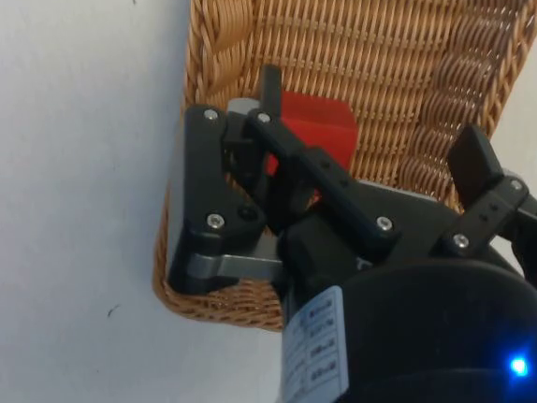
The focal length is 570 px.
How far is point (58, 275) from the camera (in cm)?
44.2
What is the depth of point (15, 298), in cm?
44.9
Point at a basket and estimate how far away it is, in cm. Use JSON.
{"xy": [416, 38], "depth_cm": 37.2}
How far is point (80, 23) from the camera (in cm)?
35.7
